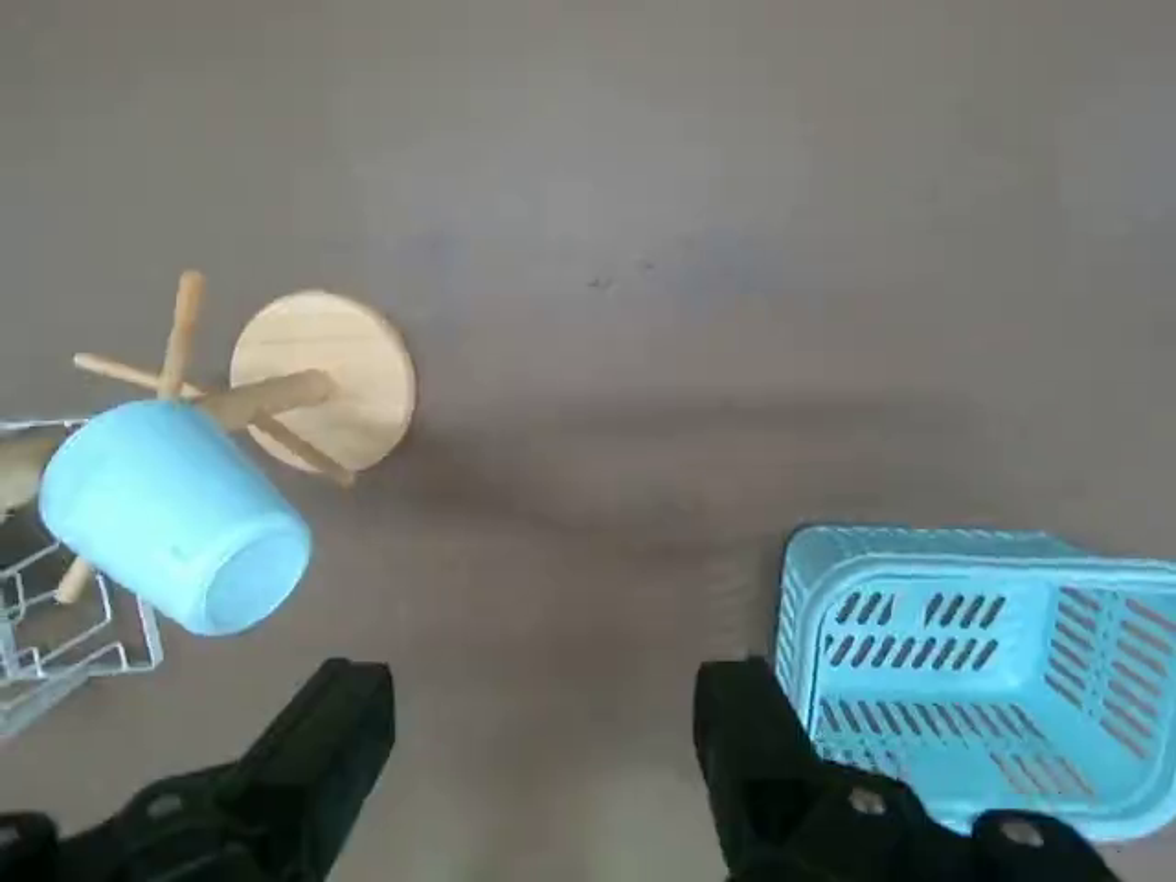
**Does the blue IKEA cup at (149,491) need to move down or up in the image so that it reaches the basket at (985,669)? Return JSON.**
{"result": "down"}

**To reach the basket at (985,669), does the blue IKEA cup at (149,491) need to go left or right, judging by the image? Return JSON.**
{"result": "right"}

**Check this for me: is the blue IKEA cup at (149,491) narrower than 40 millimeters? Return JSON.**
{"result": false}

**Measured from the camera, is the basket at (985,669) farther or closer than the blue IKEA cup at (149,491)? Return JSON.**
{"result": "farther"}

